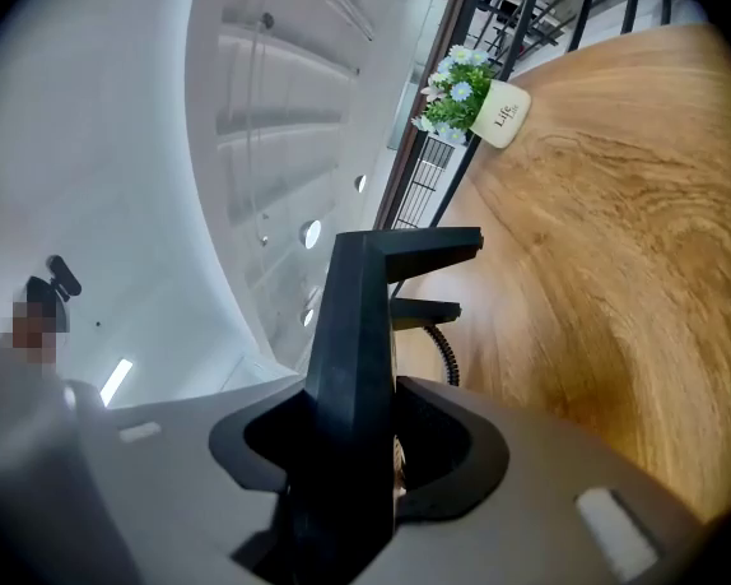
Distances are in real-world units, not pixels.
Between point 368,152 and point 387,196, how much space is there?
5854mm

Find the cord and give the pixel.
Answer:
(447, 357)

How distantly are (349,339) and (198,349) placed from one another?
3658mm

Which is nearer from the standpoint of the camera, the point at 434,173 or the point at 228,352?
the point at 228,352

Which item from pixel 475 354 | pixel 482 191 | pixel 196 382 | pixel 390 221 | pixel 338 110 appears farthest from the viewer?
pixel 338 110

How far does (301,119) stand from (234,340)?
4.408 metres

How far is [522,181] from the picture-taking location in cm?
20.7

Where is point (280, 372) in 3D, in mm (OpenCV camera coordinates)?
(-1309, 1263, 2738)

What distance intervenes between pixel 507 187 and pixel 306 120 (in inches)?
181.67

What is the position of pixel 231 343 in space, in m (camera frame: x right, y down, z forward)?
(-2.294, 0.898, 2.845)

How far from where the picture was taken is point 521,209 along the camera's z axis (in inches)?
7.93

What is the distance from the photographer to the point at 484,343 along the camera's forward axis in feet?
0.661

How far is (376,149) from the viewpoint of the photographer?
4936 millimetres

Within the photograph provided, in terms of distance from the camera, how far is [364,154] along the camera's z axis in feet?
16.754

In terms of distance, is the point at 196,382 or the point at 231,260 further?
the point at 196,382

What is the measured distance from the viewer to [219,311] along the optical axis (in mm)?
2478

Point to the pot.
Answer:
(502,115)

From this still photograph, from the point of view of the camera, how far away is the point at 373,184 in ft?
19.020

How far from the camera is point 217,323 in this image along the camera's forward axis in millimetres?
2726
